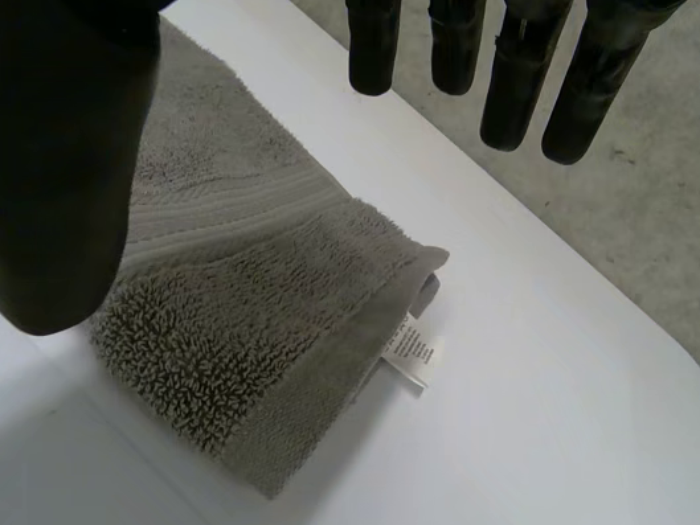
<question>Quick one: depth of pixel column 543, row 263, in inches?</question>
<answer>~20.7 in.</answer>
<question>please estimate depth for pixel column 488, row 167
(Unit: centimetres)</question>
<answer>~61.4 cm.</answer>
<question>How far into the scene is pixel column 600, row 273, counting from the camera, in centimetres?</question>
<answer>~59.7 cm.</answer>
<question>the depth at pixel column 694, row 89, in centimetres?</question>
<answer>~50.9 cm.</answer>
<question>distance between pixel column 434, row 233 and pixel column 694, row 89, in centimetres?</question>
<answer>~31.0 cm.</answer>
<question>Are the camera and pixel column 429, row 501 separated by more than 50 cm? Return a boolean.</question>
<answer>False</answer>
